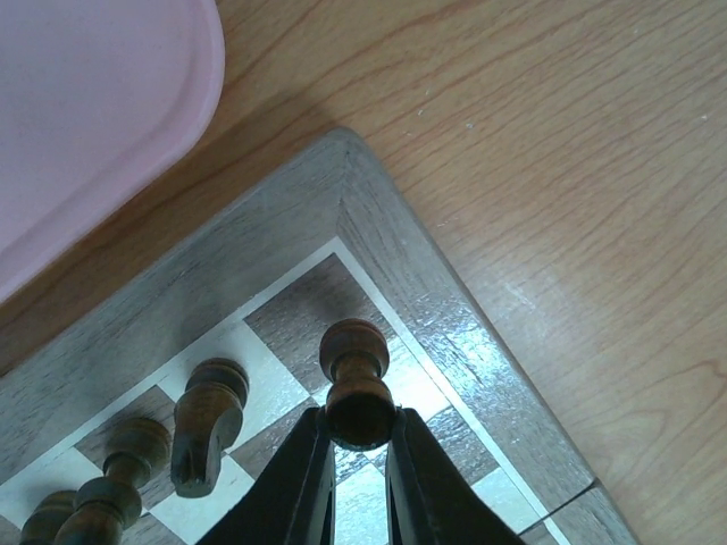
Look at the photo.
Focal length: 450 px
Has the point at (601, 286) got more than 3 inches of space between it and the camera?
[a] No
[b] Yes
[b] Yes
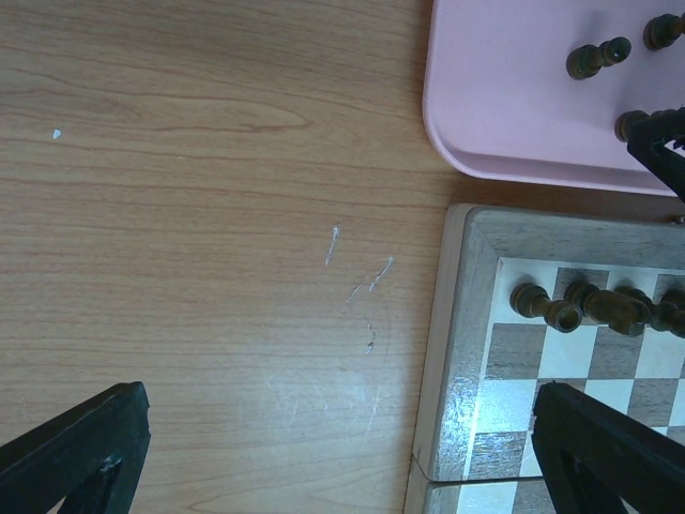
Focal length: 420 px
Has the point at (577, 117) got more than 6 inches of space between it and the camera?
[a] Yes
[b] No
[a] Yes
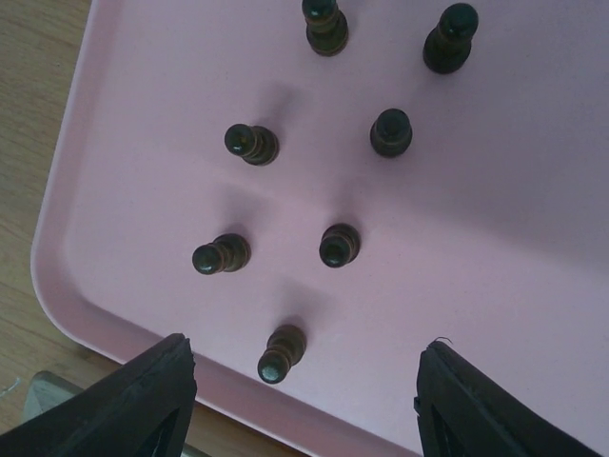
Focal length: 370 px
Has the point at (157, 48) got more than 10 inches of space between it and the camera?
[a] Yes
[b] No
[b] No
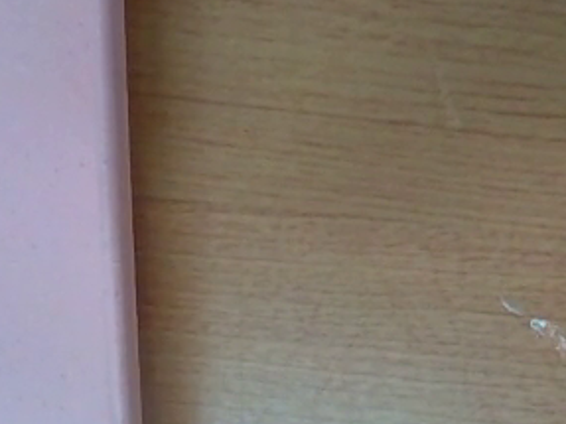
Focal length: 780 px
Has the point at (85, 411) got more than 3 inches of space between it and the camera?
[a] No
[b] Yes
[b] Yes
